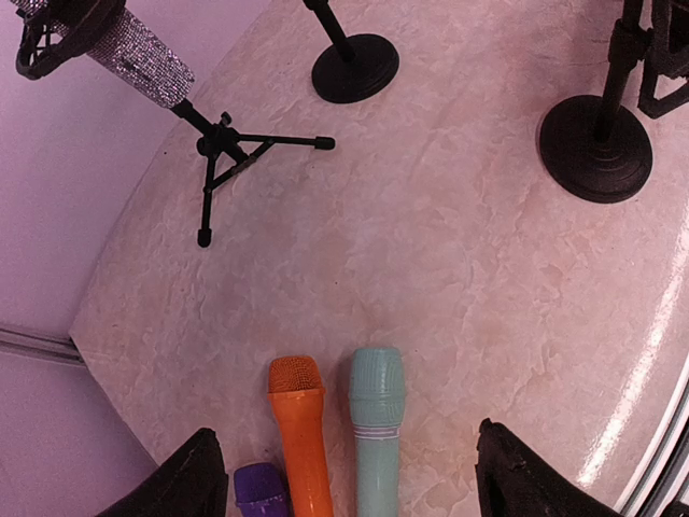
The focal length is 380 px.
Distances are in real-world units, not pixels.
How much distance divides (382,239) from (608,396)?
0.787 ft

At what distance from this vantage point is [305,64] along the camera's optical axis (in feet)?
1.529

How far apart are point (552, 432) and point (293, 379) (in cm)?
21.1

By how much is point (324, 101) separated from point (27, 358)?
22.57 inches

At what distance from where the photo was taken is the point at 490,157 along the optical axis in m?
0.329

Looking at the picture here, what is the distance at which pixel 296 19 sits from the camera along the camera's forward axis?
513mm

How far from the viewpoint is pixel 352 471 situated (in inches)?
11.50

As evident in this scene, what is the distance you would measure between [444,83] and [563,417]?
34.3cm

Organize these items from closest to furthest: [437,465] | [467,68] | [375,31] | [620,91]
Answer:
[620,91] < [437,465] < [467,68] < [375,31]

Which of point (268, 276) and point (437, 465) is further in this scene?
point (268, 276)

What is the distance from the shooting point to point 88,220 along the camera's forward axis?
0.482 m

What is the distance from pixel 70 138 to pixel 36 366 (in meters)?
0.340

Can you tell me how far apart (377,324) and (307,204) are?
147mm

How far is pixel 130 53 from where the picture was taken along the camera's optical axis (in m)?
0.188

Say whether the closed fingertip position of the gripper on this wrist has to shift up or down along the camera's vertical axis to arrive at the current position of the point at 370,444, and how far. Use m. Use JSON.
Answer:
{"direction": "down", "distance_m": 0.086}

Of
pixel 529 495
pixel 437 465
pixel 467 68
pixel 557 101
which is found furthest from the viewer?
pixel 467 68

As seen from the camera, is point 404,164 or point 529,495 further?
point 404,164

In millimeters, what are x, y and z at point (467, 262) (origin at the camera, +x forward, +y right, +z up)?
(311, 103, -3)

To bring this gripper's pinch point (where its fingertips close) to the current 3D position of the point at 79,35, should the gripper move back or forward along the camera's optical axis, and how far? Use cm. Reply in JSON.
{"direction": "forward", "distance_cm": 4.3}

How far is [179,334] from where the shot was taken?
0.408 metres

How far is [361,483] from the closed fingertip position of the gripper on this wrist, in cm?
20.2

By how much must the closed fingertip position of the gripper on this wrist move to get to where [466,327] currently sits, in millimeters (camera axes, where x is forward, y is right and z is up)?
(200, 97, -5)

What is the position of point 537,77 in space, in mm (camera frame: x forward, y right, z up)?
(333, 201, 191)

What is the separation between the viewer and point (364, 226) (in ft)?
1.175

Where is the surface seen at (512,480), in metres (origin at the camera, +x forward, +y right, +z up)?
(0.070, 0.038, -0.050)

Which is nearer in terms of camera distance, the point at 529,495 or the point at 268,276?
the point at 529,495

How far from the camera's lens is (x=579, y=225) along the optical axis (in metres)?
0.280
